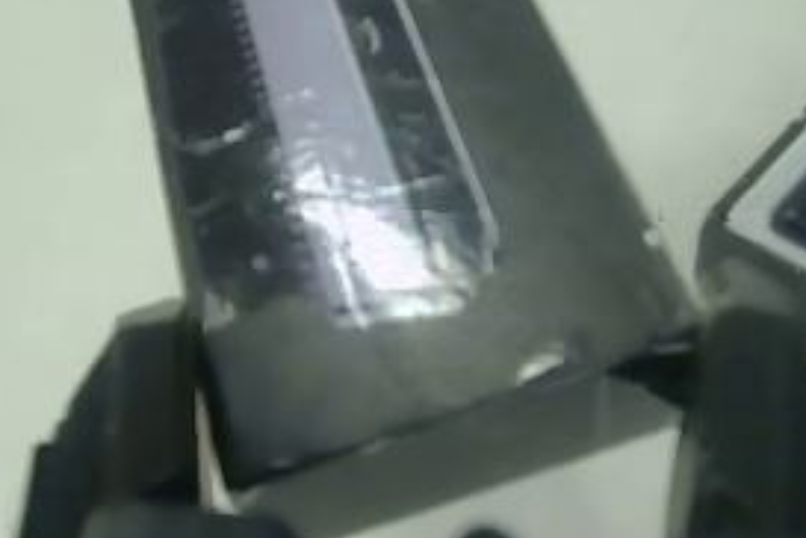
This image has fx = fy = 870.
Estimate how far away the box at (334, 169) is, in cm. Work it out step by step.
True span ≈ 5.3 cm
Endpoints: (176, 222), (576, 88)
Apparent span = √((576 - 176)² + (222 - 88)²) = 422 px
Distance from the camera = focal length · true span / apparent span = 870 · 5.3 / 422 = 10.9 cm
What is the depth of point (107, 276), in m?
0.247
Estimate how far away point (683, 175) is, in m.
0.223
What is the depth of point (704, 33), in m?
0.244
